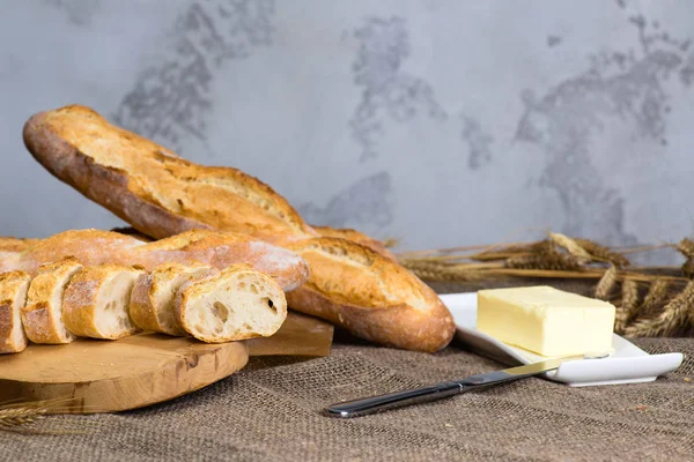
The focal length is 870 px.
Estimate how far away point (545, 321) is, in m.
2.217
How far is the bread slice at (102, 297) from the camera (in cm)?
187.4
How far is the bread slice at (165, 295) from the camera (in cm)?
188.9
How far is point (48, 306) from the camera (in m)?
1.853
